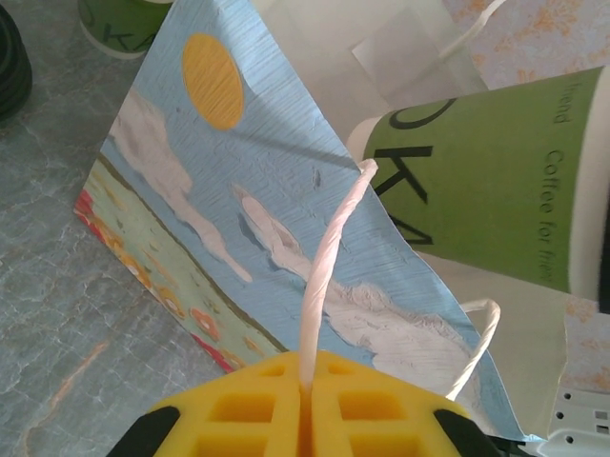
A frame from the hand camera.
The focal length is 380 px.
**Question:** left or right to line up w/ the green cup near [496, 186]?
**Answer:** In this image, the green cup near [496, 186] sits on the gripper's right.

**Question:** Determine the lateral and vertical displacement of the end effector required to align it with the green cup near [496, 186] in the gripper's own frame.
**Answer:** In gripper coordinates, pointing the fingers straight at the green cup near [496, 186] calls for a shift of 63 millimeters right and 31 millimeters up.

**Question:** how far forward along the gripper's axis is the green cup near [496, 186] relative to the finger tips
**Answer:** Ignoring sideways offset, the green cup near [496, 186] is ahead of the fingertips along the approach axis by 50 millimeters.

